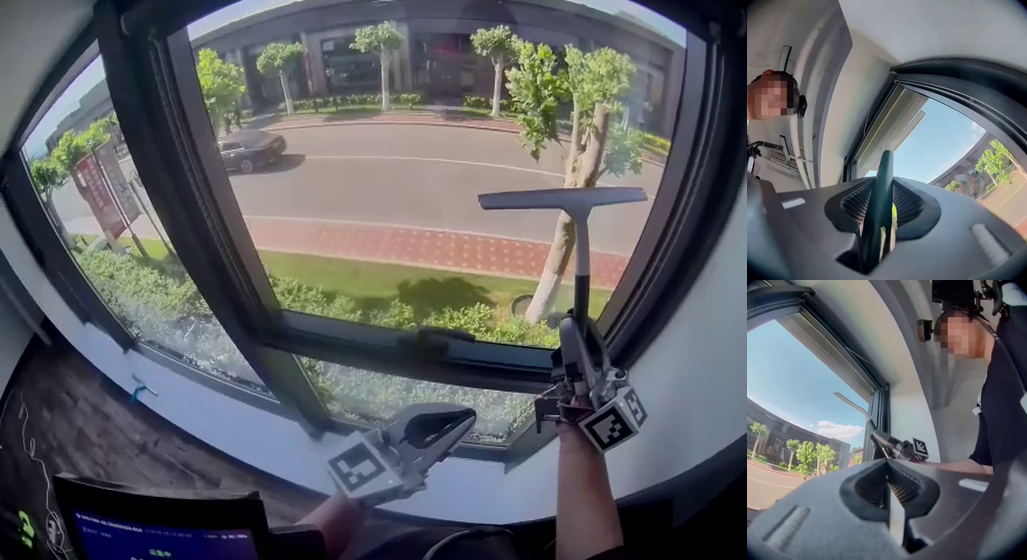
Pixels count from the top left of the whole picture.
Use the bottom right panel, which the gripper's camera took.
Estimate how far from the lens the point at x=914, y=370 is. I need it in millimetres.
575 millimetres

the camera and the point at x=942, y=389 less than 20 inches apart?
No

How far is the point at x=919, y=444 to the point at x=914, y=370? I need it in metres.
0.577 metres

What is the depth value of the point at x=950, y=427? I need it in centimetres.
115.5 centimetres

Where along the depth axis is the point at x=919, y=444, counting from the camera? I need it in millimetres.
259 millimetres

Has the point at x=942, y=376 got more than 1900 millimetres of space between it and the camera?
No

